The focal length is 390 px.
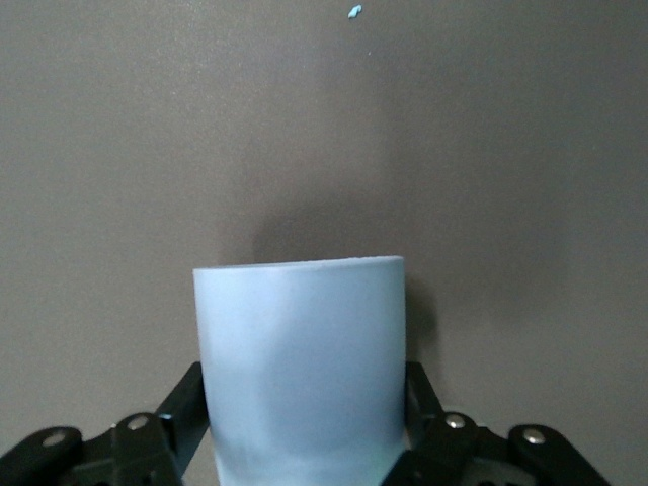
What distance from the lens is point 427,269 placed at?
0.612 ft

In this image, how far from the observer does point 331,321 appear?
0.353ft

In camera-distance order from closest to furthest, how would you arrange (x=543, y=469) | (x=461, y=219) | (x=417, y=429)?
(x=543, y=469), (x=417, y=429), (x=461, y=219)

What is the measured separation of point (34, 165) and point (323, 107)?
0.487 feet

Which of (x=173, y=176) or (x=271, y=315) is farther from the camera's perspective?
(x=173, y=176)

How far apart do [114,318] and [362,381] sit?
142 millimetres

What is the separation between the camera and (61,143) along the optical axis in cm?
19.6

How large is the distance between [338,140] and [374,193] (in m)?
0.031

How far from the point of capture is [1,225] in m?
0.197

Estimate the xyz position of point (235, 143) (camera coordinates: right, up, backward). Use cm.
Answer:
(-4.5, 4.9, -19.1)

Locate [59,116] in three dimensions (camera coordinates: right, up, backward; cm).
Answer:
(-13.5, 6.4, -19.6)

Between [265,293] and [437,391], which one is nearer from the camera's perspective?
[265,293]

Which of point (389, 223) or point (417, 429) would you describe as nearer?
point (417, 429)

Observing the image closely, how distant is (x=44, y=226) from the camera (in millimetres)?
196

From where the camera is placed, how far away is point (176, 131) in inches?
7.59

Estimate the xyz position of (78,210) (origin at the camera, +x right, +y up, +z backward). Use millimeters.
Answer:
(-124, 17, -195)

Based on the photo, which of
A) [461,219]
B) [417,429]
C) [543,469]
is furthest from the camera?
[461,219]

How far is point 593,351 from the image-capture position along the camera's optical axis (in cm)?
18.3

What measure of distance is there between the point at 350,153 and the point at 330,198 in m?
0.024

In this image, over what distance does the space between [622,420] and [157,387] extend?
0.223 m

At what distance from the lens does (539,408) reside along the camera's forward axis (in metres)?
0.184

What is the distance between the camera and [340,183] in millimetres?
189

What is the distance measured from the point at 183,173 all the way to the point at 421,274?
4.95 inches
